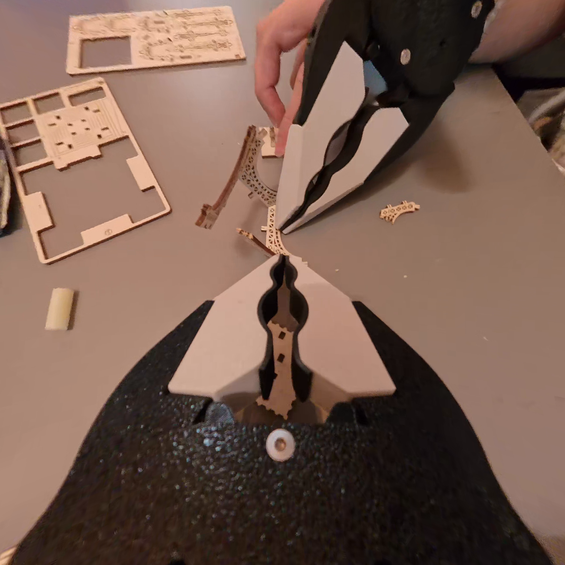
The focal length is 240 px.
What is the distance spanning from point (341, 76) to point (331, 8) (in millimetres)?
25

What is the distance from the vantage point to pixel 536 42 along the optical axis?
0.763ft

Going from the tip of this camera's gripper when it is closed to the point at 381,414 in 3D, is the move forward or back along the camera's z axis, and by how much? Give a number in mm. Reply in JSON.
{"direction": "back", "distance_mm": 93}

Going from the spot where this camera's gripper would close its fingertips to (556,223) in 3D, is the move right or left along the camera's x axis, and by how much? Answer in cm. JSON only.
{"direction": "right", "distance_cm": 22.0}

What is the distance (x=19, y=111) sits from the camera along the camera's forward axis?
20.3cm

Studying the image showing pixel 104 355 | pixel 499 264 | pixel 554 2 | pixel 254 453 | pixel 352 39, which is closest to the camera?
pixel 254 453

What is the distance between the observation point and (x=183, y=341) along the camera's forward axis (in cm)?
7.9

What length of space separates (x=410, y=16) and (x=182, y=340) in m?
0.182

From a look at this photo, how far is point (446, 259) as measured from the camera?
0.176 metres

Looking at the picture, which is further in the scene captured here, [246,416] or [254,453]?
[246,416]

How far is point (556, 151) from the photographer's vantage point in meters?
0.228

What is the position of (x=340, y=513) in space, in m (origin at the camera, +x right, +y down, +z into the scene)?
(0.010, 0.040, 0.041)

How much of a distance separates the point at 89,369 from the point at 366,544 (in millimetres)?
164

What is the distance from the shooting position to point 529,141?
21.9 cm

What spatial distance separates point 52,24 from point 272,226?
32.5cm

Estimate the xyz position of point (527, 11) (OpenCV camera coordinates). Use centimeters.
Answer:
(21.2, -23.4, 20.5)

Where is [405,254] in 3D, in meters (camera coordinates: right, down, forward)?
(0.091, -0.021, 0.176)

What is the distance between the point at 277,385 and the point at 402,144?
0.566ft

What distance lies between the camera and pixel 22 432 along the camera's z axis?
129 millimetres

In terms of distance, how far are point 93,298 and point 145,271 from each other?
3.6 centimetres

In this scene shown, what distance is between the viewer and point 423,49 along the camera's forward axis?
0.125 meters

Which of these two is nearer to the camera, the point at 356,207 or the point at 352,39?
the point at 352,39

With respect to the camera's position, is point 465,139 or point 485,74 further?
point 485,74

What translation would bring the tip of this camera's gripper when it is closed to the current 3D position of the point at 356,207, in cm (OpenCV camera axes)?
(5.9, -4.4, 3.5)

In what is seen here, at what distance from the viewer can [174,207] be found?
180 mm

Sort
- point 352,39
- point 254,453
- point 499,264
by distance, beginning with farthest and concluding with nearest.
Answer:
point 499,264, point 352,39, point 254,453

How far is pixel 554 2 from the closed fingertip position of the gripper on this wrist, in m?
0.329
